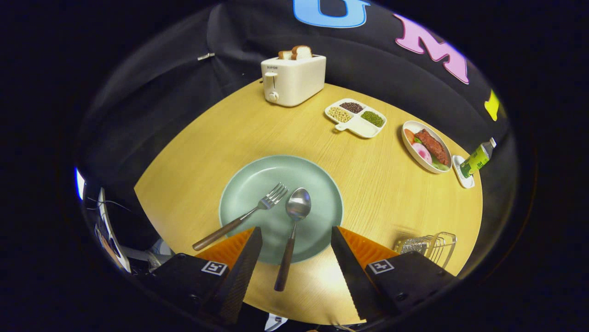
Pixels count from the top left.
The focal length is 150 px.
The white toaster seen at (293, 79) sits 32 cm from the camera.
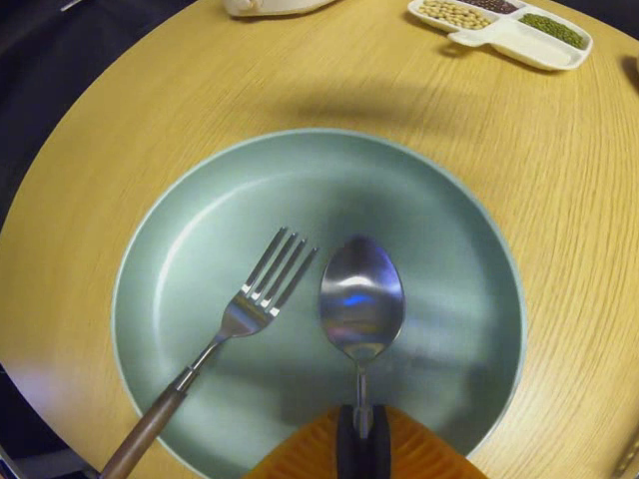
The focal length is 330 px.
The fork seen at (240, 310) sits 17 cm from the camera.
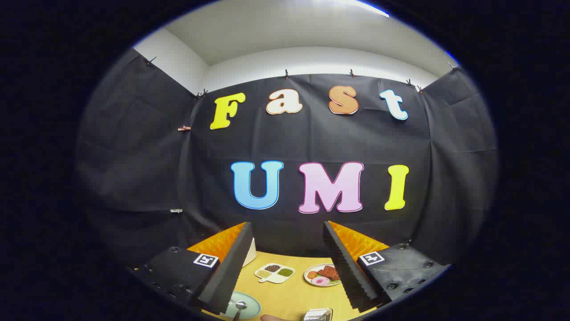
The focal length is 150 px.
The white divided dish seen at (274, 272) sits 50 cm from the camera.
